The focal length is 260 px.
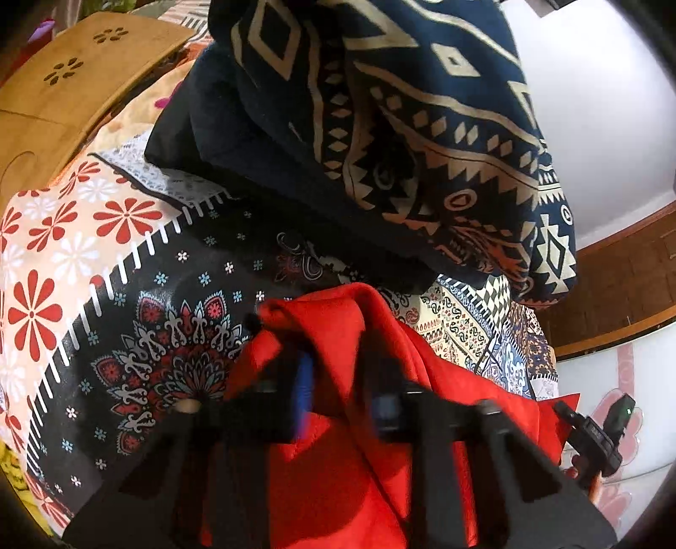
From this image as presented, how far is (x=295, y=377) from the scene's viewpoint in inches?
3.06

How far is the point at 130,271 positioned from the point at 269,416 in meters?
0.09

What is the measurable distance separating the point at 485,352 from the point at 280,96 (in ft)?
1.04

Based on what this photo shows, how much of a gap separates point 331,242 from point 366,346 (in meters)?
0.09

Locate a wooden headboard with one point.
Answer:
(63,85)

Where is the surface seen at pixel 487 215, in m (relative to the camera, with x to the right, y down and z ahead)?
(0.049, -0.019, 0.074)

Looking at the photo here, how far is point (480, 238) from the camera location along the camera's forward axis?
0.09 m

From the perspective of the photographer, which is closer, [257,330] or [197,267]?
[197,267]

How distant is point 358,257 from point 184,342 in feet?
0.40

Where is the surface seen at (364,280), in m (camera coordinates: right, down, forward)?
(0.020, 0.006, 0.195)

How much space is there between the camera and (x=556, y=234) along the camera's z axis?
3.63 inches

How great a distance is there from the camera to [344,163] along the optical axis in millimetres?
81

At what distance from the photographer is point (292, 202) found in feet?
0.46

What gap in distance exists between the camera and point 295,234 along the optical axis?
169 mm

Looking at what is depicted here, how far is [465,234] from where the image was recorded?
0.299ft

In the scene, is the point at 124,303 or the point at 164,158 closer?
the point at 124,303

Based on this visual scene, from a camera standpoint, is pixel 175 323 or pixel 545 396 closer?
pixel 175 323

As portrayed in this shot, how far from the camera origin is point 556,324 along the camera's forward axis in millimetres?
1421
